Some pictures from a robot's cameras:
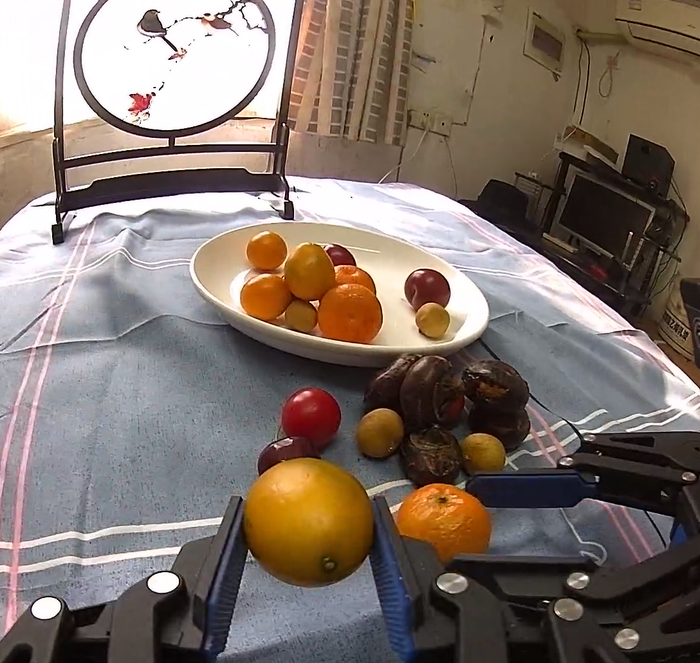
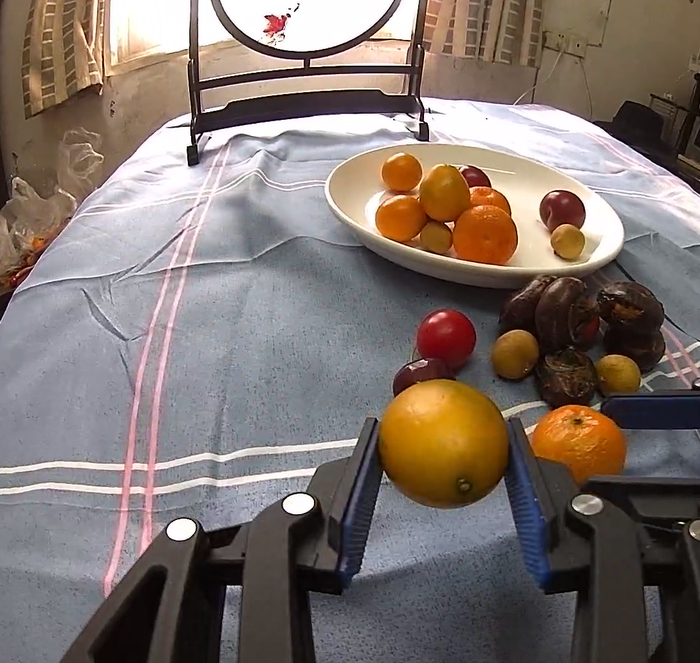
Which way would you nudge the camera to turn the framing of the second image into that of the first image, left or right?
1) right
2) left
1
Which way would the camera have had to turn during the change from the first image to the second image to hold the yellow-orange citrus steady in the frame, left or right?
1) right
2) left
1
